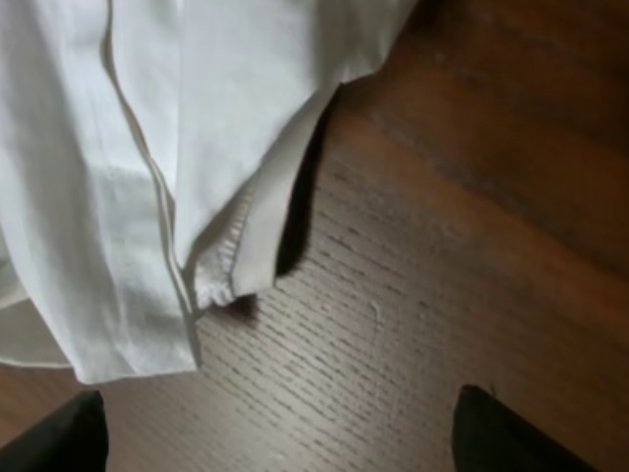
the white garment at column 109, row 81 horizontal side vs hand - Left
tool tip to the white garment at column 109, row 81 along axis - 9.2 centimetres
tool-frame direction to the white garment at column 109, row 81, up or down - Up
